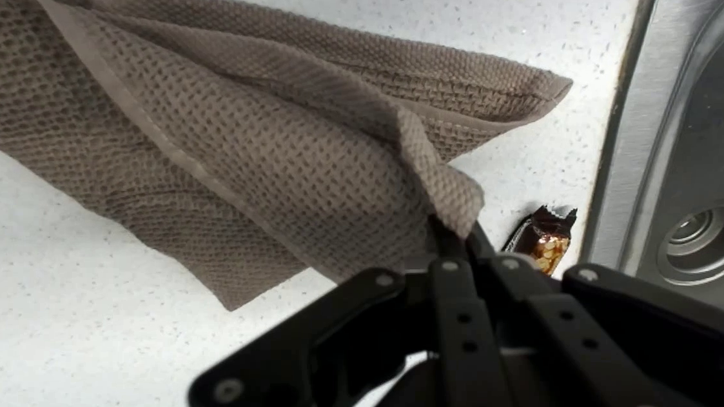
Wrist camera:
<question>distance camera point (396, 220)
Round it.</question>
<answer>19 cm or so.</answer>
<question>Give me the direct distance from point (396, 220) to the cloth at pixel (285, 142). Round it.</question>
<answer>Around 5 cm, point to point.</answer>
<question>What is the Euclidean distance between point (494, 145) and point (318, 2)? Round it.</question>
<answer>I get 13 cm.</answer>
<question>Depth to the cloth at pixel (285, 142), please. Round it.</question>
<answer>Maybe 19 cm.</answer>
